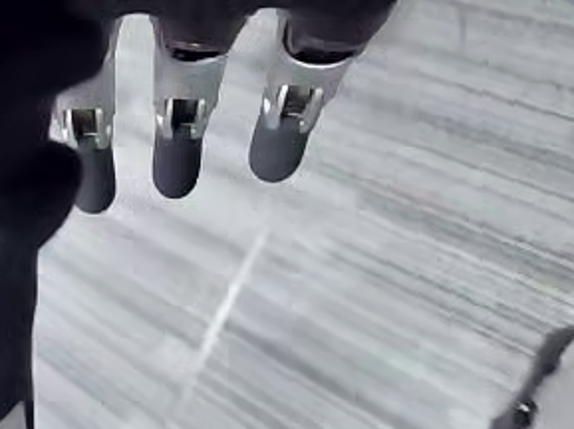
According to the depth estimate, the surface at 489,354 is 61.5cm from the camera.
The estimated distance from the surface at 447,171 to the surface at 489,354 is 18.0cm.
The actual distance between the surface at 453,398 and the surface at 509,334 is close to 7.9cm.
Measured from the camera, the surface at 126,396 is 73.2cm away.
